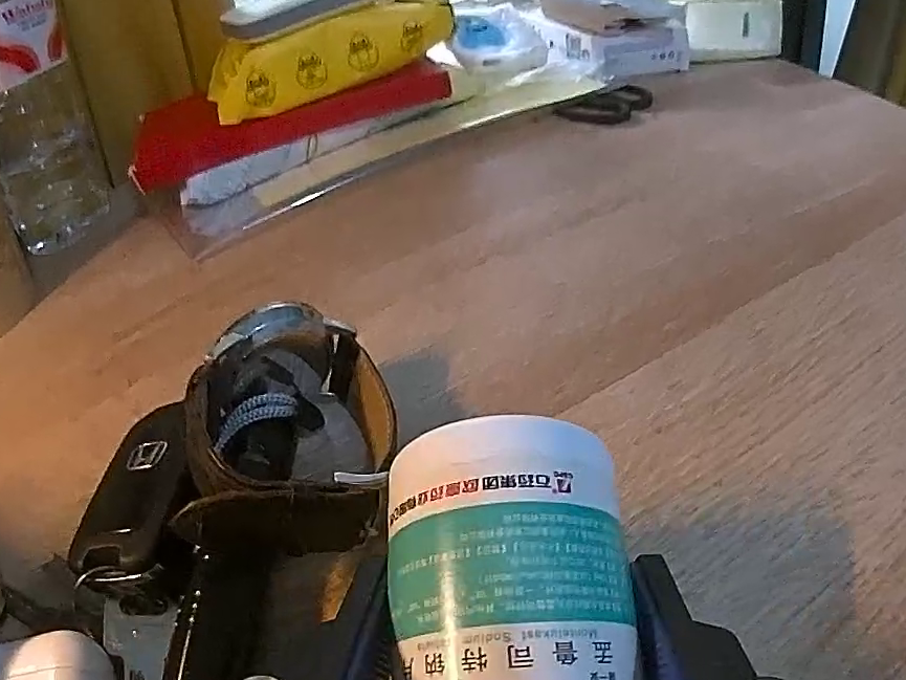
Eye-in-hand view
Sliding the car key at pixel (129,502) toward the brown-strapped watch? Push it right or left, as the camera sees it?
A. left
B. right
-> B. right
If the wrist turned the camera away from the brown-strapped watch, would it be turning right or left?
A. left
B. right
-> B. right
